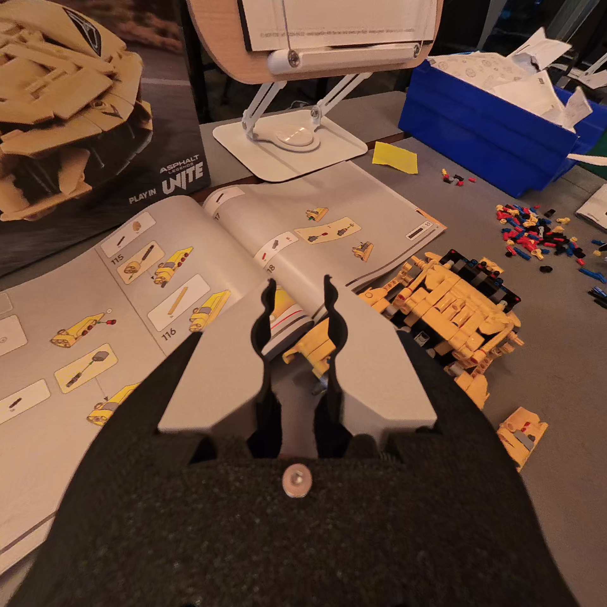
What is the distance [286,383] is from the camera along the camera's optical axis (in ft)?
0.69

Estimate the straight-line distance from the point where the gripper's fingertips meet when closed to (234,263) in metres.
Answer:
0.10

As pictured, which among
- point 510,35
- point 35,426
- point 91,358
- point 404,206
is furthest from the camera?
point 510,35

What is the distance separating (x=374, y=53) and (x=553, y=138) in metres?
0.28

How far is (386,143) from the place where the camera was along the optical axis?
463 millimetres

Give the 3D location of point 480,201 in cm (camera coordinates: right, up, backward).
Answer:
(28.2, 16.3, -40.7)

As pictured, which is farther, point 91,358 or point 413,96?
point 413,96

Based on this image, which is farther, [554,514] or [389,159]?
[389,159]

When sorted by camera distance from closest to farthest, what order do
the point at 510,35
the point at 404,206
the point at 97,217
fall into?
the point at 97,217
the point at 404,206
the point at 510,35

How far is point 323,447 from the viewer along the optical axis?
0.19 meters

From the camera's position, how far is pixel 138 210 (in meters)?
0.28

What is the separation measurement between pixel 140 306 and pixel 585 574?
0.37 meters

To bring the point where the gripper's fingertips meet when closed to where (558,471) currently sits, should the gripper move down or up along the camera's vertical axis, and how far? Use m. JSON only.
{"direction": "down", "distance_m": 0.148}

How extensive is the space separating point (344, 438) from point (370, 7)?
429 mm

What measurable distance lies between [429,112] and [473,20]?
1.14 metres

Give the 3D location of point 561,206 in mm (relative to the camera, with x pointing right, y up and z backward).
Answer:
(439, 165, -433)

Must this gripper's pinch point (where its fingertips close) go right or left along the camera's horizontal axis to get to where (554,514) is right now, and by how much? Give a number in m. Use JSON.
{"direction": "right", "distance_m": 0.183}

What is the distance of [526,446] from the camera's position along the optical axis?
0.19 meters

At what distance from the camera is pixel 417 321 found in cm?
20.7

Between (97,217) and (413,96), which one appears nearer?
(97,217)

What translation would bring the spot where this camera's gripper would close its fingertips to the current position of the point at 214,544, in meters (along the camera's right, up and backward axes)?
(-0.015, -0.054, 0.111)

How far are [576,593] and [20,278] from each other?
1.569ft

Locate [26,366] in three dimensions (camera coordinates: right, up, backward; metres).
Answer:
(-0.204, -0.046, -0.187)

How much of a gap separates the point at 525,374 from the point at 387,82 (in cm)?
318.9

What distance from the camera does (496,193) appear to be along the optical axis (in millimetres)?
427

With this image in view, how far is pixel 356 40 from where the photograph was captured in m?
0.28

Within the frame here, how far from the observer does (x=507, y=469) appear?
5.5cm
